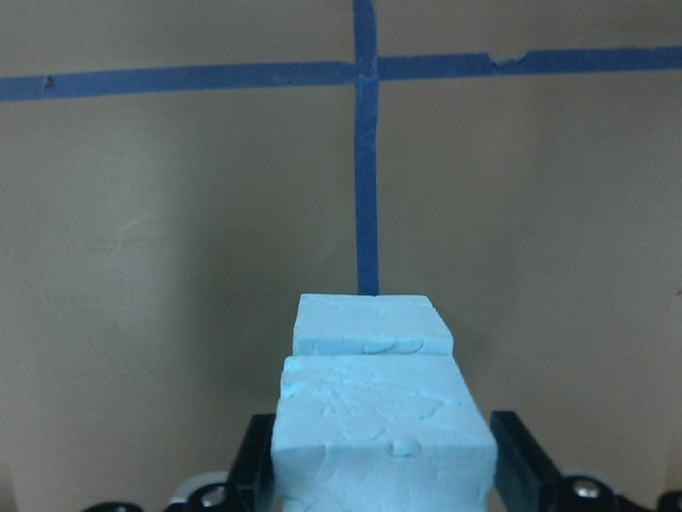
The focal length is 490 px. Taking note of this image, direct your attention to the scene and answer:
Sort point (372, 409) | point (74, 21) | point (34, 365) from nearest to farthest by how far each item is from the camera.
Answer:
1. point (372, 409)
2. point (74, 21)
3. point (34, 365)

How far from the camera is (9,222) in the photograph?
22.9 cm

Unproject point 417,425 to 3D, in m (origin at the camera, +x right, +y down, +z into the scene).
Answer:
(0.020, 0.046, 0.136)

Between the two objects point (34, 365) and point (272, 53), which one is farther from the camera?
point (34, 365)

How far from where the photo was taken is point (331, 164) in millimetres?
226

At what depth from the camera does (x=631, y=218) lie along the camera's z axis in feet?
0.769

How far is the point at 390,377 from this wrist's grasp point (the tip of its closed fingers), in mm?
19

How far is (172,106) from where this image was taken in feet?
0.721

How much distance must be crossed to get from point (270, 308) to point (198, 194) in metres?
0.063

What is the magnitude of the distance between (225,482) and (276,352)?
0.428ft

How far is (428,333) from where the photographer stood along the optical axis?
0.187 meters

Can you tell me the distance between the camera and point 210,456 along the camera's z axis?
0.840ft

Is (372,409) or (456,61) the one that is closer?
(372,409)

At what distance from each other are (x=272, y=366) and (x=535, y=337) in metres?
0.132

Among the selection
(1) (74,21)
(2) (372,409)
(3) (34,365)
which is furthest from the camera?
(3) (34,365)

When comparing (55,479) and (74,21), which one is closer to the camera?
(74,21)

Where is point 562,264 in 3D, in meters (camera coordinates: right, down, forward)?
(0.105, 0.003, 0.238)

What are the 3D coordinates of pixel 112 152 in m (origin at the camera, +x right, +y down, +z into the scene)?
(-0.105, -0.048, 0.223)

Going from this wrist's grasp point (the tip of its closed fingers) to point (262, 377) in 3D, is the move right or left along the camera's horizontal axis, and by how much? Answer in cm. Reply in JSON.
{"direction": "left", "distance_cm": 5.3}

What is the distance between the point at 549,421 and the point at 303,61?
0.215 metres

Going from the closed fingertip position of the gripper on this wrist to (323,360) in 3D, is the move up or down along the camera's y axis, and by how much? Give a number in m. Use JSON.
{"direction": "up", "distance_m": 0.022}

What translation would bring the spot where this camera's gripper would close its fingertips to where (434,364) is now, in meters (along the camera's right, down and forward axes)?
(0.019, -0.021, 0.010)

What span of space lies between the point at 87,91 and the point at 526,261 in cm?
21.6

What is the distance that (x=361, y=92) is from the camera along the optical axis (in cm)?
22.0

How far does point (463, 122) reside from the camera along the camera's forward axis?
0.223m

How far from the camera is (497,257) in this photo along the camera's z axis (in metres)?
0.237

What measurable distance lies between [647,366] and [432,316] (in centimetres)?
12.9
